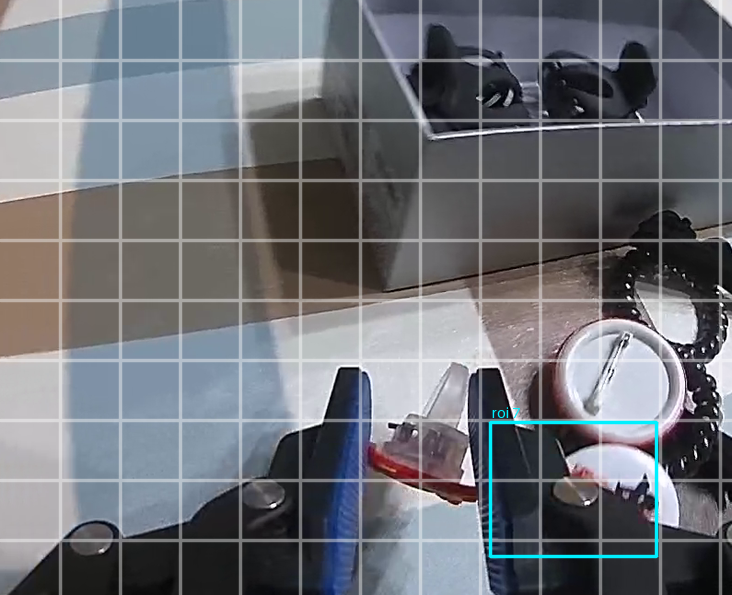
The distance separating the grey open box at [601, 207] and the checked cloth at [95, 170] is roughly 17.8cm.
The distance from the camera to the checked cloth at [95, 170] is 18.8cm.
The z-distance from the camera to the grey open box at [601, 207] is 17.0cm.
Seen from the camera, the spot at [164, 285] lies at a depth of 16.9cm.
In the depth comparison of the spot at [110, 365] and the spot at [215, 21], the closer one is the spot at [110, 365].
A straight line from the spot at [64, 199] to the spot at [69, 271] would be 3.2cm long.
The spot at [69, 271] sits 16.6cm from the camera.
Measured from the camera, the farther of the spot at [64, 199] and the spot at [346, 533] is the spot at [64, 199].
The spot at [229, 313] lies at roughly 16.7cm from the camera.
